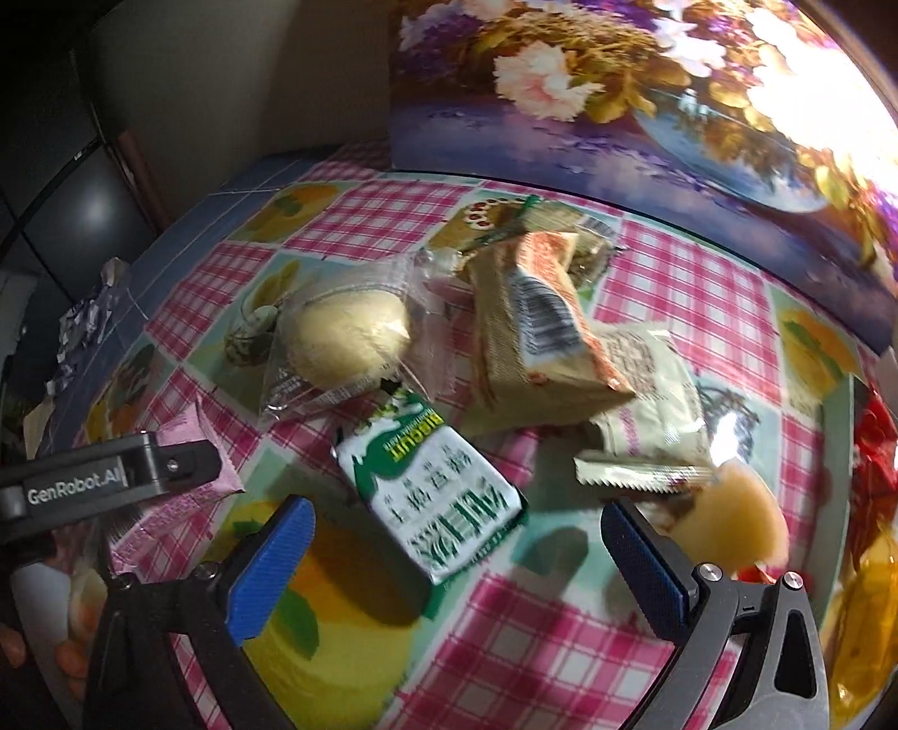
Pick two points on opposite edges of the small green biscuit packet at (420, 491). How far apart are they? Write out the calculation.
Physical size ≈ 4.0 cm
Opposite edges: (384, 525), (471, 445)
Size in the image = √((471 - 384)² + (525 - 445)²) = 118 px
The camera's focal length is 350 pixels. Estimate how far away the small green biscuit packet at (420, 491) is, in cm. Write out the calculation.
Distance from the camera = focal length · physical size / size in the image = 350 · 4.0 / 118 = 11.9 cm
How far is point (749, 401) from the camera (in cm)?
13.2
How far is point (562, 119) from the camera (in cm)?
19.6
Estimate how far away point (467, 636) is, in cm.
10.3
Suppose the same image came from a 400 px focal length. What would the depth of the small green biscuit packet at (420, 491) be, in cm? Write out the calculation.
Distance from the camera = focal length · physical size / size in the image = 400 · 4.0 / 118 = 13.6 cm
